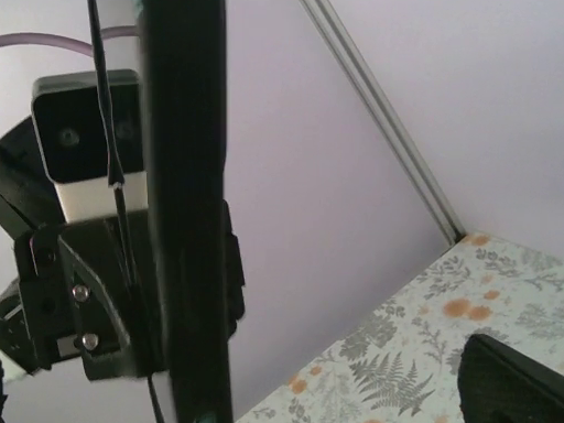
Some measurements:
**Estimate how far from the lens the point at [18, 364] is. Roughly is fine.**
That's 31 centimeters.

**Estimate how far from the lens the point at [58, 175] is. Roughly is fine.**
That's 19 centimeters.

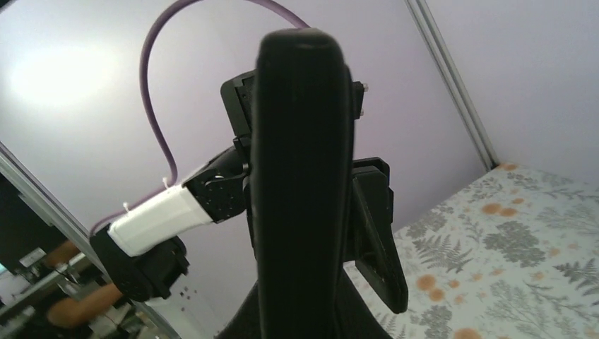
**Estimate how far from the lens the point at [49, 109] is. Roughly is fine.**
That's 69 centimeters.

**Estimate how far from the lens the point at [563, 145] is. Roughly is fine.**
That's 61 centimeters.

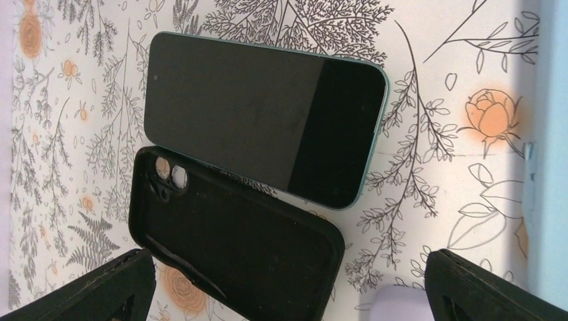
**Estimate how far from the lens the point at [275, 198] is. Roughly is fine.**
That's 16 centimeters.

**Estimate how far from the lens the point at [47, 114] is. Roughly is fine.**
That's 27 centimeters.

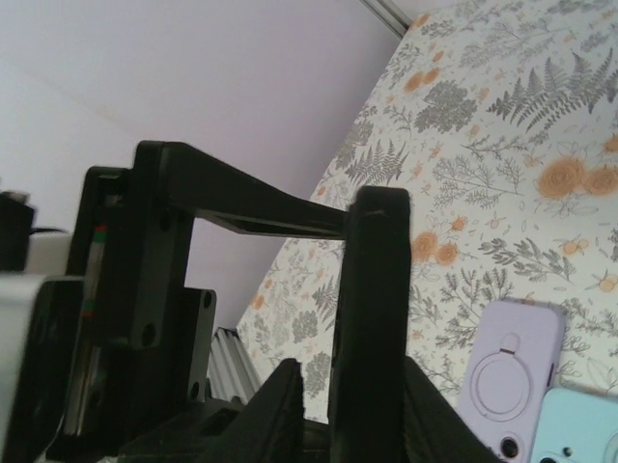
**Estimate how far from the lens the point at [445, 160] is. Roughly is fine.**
That's 54 centimeters.

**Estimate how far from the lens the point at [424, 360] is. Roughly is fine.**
That's 43 centimeters.

